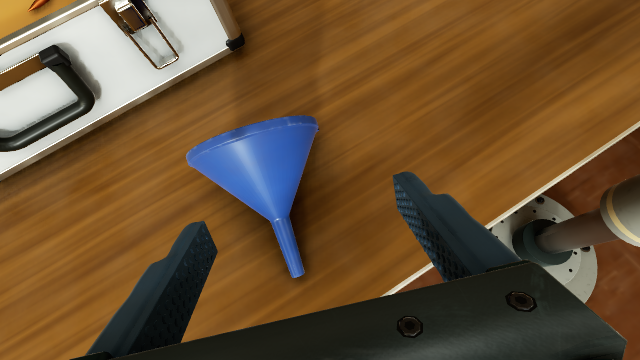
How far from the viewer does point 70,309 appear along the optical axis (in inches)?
10.99

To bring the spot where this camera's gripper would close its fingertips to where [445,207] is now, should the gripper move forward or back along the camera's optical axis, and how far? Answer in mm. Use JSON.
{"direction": "back", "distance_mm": 43}

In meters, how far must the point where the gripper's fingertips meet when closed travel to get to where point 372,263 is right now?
0.14

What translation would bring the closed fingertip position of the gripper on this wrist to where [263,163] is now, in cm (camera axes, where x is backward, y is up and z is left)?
(-6.9, 3.0, 3.3)

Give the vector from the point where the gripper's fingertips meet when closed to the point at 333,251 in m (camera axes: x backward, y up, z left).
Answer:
(-0.120, -0.048, -0.021)

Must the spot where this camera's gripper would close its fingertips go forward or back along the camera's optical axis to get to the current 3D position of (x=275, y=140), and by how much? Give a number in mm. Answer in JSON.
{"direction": "forward", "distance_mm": 64}

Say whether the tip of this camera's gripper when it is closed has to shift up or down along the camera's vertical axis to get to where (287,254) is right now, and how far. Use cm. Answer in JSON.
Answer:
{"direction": "down", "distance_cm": 4.6}

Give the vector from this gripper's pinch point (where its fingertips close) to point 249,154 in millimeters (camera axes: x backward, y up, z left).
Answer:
(-62, 36, 42)

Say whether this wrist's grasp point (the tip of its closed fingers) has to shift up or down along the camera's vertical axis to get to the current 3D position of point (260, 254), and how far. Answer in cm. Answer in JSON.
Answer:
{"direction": "down", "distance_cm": 5.2}

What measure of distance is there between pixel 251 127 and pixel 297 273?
5.12 inches

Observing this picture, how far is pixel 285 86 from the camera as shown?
34.8 cm

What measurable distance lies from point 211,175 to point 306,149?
0.08 metres

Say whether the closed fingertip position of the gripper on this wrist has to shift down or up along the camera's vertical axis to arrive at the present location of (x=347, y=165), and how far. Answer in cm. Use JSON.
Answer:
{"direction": "up", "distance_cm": 3.2}

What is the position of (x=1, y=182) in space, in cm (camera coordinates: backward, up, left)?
(-34.3, -0.3, 36.9)

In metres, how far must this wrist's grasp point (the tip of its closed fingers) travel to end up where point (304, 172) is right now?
0.15

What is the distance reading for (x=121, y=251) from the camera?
295 mm

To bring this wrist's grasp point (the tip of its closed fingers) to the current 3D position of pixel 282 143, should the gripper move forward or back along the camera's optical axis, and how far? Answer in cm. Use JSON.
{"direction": "forward", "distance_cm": 6.8}

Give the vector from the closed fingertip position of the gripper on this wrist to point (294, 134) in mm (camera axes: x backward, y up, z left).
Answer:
(-73, 52, 10)

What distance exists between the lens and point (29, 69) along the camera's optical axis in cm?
27.0
